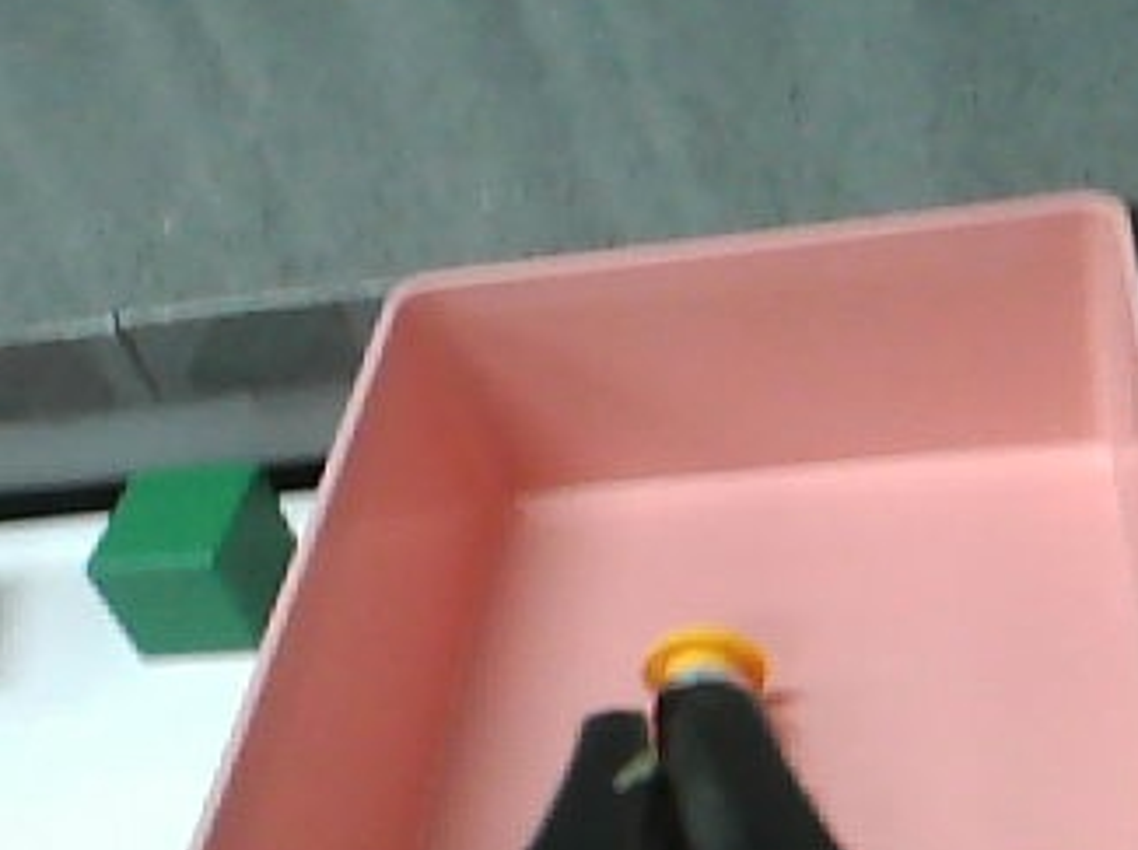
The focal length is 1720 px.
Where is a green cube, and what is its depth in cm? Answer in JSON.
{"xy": [190, 561], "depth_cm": 56.9}
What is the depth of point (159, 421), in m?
0.638
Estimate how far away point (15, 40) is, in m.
0.807
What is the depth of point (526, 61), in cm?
70.0
